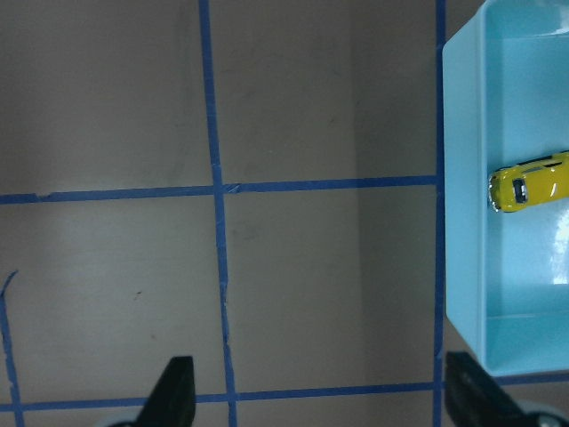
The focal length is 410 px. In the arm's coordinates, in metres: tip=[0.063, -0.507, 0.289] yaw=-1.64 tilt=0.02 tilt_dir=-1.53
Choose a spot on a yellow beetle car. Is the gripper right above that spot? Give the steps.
Yellow beetle car: at (536, 181)
Spot straight below the gripper: (294, 242)
Error right in the picture ≈ 0.243 m
Error up in the picture ≈ 0.063 m
Picture right, in the arm's axes = (cos(yaw), sin(yaw)) = (cos(-1.64), sin(-1.64)) = (-0.069, -0.998)
Picture up, in the arm's axes = (-sin(yaw), cos(yaw)) = (0.998, -0.069)
Move = error right · picture right + error up · picture up = 0.243 · (-0.069, -0.998) + 0.063 · (0.998, -0.069) = (0.046, -0.247) m
Goal = tip + move = (0.063, -0.507) + (0.046, -0.247) = (0.109, -0.754) m
Length of the move = √(0.046² + (-0.247)²) = 0.251 m
Lined up (within 0.02 m)? 0.251 ≥ 0.02, so no
